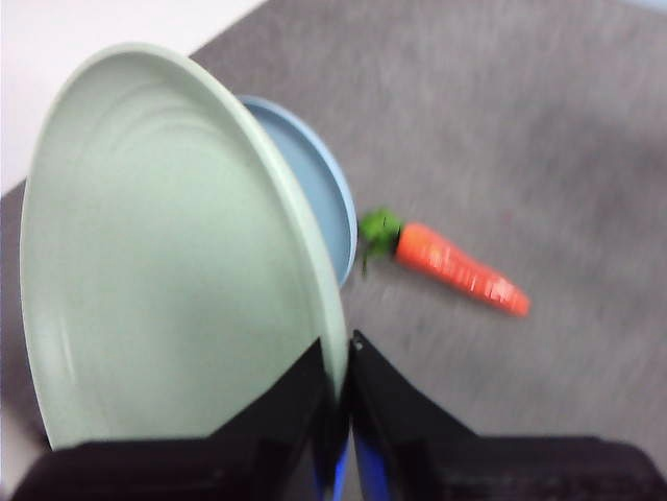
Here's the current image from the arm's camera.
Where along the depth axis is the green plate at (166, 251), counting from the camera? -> 18.5 cm
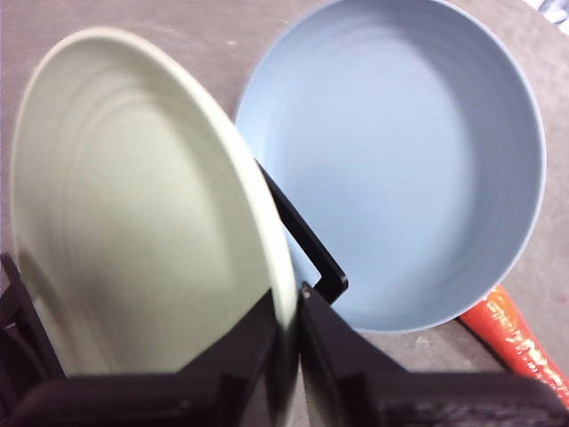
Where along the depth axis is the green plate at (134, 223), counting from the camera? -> 17.8 cm
